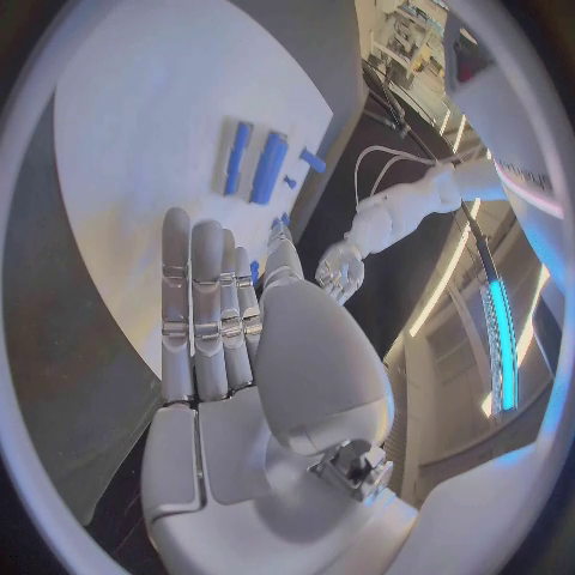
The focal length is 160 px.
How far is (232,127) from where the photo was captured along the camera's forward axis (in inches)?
4.08

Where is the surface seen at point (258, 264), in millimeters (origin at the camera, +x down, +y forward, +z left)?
(-40, 361, 54)

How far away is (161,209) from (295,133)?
7.54 inches

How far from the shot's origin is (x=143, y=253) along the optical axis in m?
0.093

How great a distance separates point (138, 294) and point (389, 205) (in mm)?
489

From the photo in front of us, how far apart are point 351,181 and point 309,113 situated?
596 mm

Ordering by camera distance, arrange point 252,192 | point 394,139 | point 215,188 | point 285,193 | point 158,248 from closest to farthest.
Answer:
point 158,248
point 215,188
point 252,192
point 285,193
point 394,139

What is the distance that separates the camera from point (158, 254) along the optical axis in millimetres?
109

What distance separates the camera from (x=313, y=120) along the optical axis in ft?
0.675

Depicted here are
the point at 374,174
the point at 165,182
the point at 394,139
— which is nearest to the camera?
the point at 165,182

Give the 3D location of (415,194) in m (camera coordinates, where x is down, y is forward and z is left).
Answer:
(-0.197, 0.317, -0.355)

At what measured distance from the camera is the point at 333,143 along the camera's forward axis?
0.399m

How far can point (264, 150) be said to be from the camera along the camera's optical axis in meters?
0.135

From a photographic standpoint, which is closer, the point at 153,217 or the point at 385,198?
the point at 153,217

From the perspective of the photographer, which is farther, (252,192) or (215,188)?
(252,192)

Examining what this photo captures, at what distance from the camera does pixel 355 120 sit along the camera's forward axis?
45.5cm

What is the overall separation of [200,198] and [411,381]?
2.405 m

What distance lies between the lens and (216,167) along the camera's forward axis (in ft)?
0.378

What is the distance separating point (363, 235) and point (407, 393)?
2.018 meters

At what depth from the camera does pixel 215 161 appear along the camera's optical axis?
0.110 m

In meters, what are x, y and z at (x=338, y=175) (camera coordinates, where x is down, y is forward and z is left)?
(-0.425, 0.674, -0.268)

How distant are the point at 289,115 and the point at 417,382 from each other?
2490 mm

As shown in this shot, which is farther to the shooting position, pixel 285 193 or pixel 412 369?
pixel 412 369
